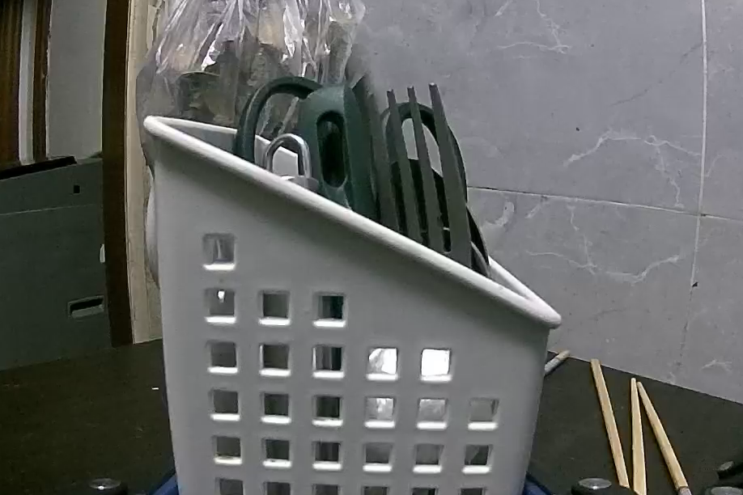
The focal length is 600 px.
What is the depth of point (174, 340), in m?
0.101
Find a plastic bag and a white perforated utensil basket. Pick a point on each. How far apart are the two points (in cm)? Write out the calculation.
Plastic bag: at (255, 12), depth ≈ 49.1 cm
White perforated utensil basket: at (344, 441), depth ≈ 10.5 cm
Offset in the image plane ≈ 30.2 cm
Depth offset = 49.1 - 10.5 = 38.6 cm
Distance = √(offset in the image plane² + depth offset²) = √(30.2² + 38.6²) = 49.0 cm
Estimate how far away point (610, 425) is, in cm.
37.2
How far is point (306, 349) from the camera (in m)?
0.100
